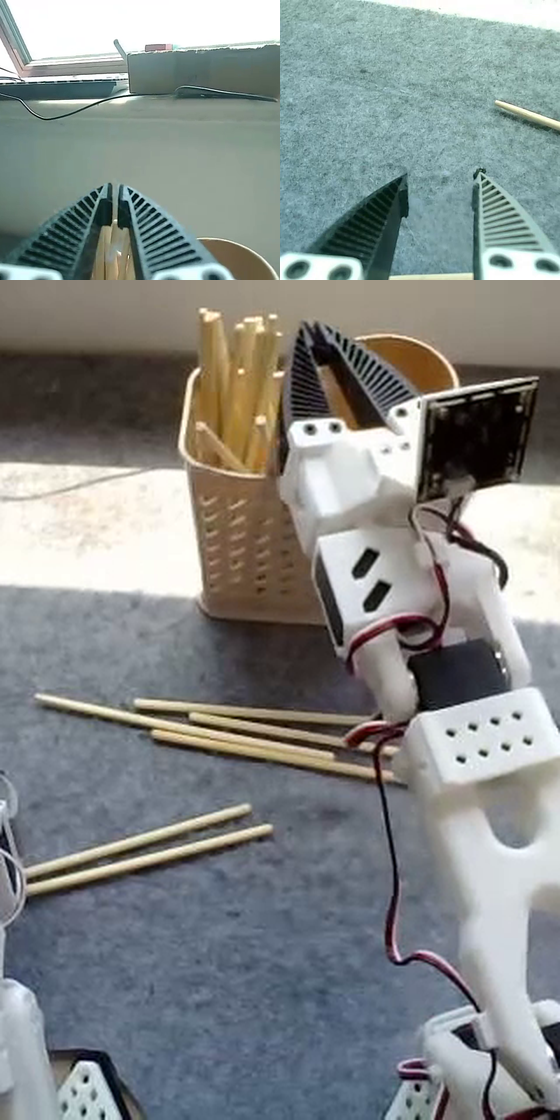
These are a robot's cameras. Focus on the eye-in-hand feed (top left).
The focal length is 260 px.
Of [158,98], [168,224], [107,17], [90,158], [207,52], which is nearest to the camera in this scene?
[168,224]

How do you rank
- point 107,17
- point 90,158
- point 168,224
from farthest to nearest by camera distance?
point 107,17 > point 90,158 > point 168,224

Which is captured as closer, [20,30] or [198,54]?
[198,54]

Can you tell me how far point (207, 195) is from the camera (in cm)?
36.9

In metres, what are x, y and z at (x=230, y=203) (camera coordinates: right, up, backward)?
(0.123, -0.086, -0.363)

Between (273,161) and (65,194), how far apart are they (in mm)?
324

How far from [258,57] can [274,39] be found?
438 millimetres

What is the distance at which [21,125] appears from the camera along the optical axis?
42.5 centimetres

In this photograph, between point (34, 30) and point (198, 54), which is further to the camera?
point (34, 30)

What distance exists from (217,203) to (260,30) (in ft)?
1.52

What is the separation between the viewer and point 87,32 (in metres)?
0.71

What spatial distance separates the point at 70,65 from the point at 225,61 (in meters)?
0.57

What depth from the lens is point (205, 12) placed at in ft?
2.05

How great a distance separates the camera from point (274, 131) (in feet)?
1.01

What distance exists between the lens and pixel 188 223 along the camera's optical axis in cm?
39.4

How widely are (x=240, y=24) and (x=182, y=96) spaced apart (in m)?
0.42

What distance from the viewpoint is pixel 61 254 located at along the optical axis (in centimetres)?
8.1

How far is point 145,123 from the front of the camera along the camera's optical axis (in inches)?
13.73

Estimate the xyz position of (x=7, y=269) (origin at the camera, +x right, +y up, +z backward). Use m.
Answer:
(-0.035, -0.034, -0.068)

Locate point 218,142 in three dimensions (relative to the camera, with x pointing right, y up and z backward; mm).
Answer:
(99, -3, -336)

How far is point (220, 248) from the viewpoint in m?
0.19

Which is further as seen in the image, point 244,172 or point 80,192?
point 80,192

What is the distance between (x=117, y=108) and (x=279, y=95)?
0.18 m
